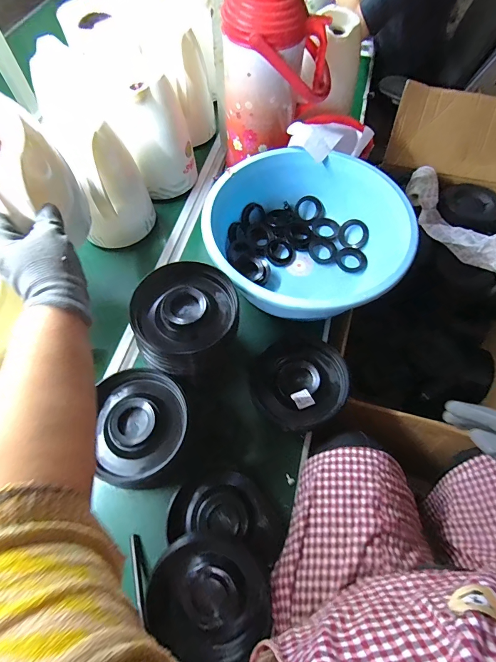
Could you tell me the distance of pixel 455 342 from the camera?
860mm

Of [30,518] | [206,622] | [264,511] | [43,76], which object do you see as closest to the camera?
[30,518]

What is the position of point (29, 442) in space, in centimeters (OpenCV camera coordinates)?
(-15.5, 7.9, 23.5)

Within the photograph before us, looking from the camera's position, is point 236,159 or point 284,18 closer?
point 284,18

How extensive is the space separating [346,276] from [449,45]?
0.979m

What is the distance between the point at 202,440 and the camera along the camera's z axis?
1.756ft

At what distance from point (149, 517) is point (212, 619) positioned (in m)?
0.158

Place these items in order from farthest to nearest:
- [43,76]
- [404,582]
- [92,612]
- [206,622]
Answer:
[43,76]
[206,622]
[404,582]
[92,612]

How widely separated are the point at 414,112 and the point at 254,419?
92.3 centimetres

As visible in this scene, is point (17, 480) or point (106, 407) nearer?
point (17, 480)

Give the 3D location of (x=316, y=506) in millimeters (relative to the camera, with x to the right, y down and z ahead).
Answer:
(93, 238, 450)

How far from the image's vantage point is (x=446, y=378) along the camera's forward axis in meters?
0.851

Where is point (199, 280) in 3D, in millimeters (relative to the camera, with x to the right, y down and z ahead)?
(-76, -80, 523)

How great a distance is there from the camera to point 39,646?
162mm

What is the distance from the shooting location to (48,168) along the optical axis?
39.7 centimetres

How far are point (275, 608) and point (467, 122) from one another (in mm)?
1157

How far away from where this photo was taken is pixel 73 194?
18.27 inches

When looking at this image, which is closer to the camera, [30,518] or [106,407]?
[30,518]

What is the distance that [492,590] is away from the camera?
0.819 feet

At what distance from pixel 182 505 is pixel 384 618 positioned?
0.330m

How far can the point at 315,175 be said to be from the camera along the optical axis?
695 mm

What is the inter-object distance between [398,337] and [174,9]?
1015mm

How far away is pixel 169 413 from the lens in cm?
49.3
